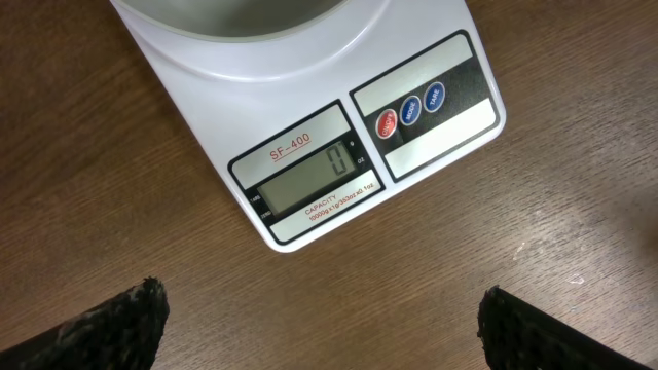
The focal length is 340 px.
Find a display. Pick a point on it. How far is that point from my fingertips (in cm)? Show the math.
Where the fingertips would meet: pixel (326, 303), depth ~ 9.5 cm
Display: pixel (327, 165), depth ~ 18.0 cm
Ahead = object depth - fingertip depth = 18.0 - 9.5 = 8.5 cm
Right of the fingertips ~ 0.0 cm
Down from the fingertips ~ -4.4 cm
Straight-line distance = sqrt(ahead**2 + right**2 + down**2) = sqrt(8.5**2 + 0.0**2 + (-4.4)**2) = 9.6 cm
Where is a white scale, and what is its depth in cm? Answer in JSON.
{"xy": [334, 93], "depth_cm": 17.0}
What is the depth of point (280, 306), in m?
0.21
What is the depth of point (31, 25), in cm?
17.9
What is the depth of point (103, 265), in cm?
20.1
